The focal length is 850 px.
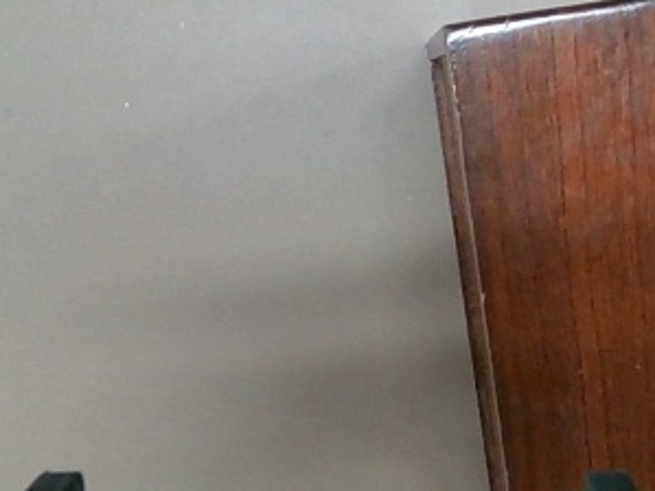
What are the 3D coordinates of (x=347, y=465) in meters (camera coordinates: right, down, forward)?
(0.014, 0.150, 0.592)

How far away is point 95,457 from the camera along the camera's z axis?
605 millimetres

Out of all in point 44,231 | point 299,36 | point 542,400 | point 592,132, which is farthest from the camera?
point 44,231

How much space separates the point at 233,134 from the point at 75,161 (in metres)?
0.107

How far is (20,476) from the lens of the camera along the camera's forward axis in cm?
61.1

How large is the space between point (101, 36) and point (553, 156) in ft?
1.088

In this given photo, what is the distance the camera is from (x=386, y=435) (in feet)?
1.924

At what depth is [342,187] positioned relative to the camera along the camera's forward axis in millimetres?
557

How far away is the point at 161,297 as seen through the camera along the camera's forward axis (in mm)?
579

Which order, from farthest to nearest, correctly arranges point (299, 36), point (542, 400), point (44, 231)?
1. point (44, 231)
2. point (299, 36)
3. point (542, 400)

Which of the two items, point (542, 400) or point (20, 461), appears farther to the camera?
point (20, 461)

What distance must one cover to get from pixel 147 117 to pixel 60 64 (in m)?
0.066

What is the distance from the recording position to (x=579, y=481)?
1.198 feet

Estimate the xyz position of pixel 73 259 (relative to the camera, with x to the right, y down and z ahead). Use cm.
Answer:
(-17.0, 0.9, 57.9)

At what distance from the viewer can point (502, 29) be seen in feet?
1.093

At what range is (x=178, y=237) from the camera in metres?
0.571

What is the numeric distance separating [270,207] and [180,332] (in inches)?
4.16

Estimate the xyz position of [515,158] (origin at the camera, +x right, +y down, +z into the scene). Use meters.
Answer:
(0.077, -0.035, 0.341)

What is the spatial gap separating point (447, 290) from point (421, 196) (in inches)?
2.58

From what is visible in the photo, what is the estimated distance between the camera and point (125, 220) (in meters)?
0.571

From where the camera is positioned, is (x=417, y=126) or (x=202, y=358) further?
(x=202, y=358)

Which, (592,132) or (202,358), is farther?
(202,358)

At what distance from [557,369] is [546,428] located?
0.026 metres
